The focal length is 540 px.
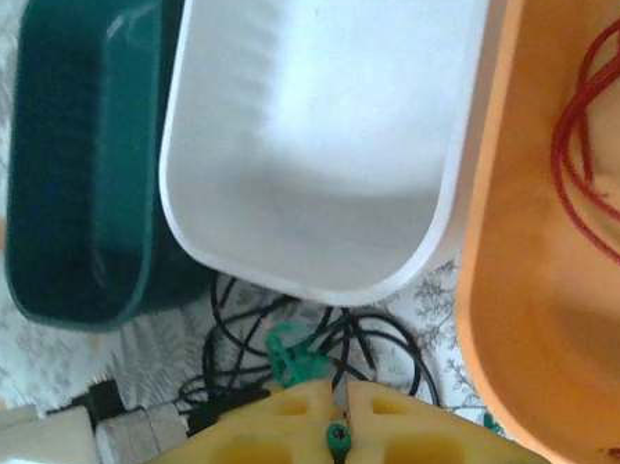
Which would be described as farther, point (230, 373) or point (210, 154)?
point (230, 373)

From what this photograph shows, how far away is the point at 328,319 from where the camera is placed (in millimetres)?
283

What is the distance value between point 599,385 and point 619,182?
8.0 centimetres

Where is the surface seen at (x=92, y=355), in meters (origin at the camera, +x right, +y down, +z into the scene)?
(-0.168, 0.095, 0.428)

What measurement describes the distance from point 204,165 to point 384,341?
133mm

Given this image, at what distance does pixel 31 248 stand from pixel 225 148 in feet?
0.59

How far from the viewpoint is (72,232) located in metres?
0.41

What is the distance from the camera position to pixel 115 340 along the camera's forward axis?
41.0 cm

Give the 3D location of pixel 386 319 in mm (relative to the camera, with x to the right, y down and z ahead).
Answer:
(38, 43, 270)

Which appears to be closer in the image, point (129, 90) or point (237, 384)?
point (237, 384)

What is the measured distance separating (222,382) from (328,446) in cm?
28.4

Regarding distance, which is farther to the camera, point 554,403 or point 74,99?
point 74,99

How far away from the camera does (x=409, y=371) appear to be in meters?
0.26

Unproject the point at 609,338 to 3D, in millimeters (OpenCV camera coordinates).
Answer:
(117, 42, 208)

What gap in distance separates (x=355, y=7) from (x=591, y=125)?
0.461 feet

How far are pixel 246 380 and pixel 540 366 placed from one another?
0.18m

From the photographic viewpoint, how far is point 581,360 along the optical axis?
21.3 centimetres

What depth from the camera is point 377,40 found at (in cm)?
27.8

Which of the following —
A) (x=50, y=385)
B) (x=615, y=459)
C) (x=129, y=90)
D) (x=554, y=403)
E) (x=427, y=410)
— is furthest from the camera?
(x=50, y=385)

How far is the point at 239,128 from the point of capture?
310 mm

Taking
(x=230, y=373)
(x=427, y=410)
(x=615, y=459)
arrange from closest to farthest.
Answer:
(x=427, y=410), (x=615, y=459), (x=230, y=373)

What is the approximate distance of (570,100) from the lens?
21.4cm

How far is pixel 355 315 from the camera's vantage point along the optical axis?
0.917 feet
